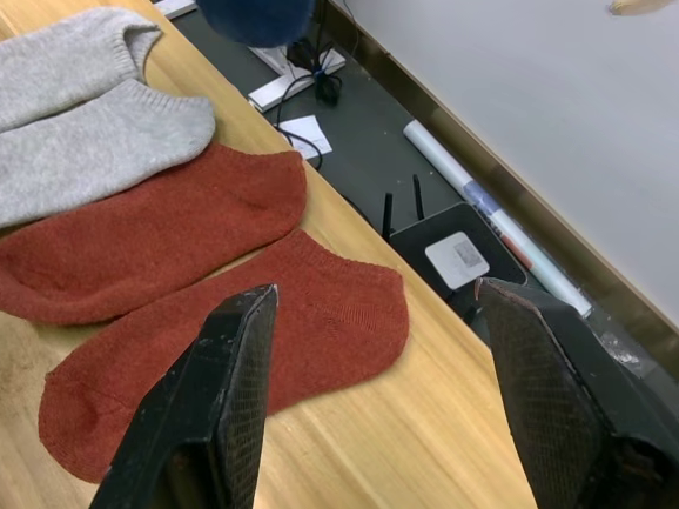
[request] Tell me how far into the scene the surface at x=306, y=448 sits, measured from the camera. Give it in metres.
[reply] 0.221 m
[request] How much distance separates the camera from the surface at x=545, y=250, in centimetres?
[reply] 107.2 cm
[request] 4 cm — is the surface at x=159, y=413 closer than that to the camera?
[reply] nope
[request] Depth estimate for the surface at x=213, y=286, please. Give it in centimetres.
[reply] 24.8 cm
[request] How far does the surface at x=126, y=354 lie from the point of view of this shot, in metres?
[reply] 0.224 m
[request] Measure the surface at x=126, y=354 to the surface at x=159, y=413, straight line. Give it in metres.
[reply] 0.181 m
